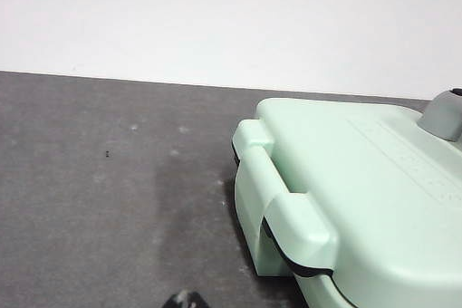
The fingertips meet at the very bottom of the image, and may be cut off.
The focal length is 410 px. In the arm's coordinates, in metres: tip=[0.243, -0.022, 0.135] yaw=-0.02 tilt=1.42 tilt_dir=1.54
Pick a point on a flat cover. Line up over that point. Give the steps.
Flat cover: at (369, 216)
Going straight down, the gripper lands: below the image
Offset right in the image: about 0.102 m
Offset up in the image: about 0.104 m
Image right, in the arm's axes = (cos(yaw), sin(yaw)) = (cos(-0.02), sin(-0.02)) = (1.000, -0.020)
Image up, in the arm's axes = (-sin(yaw), cos(yaw)) = (0.020, 1.000)
Move = offset right * image right + offset up * image up = 0.102 * (1.000, -0.020) + 0.104 * (0.020, 1.000) = (0.104, 0.102) m
Target = tip + move = (0.243, -0.022) + (0.104, 0.102) = (0.347, 0.080) m
Length of the move = sqrt(0.104^2 + 0.102^2) = 0.146 m
Lined up already (within 0.02 m)? 0.146 >= 0.02, so no
